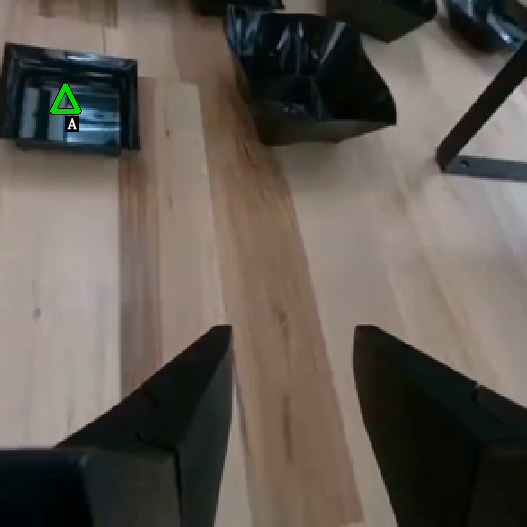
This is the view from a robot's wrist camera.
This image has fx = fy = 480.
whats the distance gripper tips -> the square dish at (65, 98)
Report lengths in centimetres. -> Roughly 18.5 cm
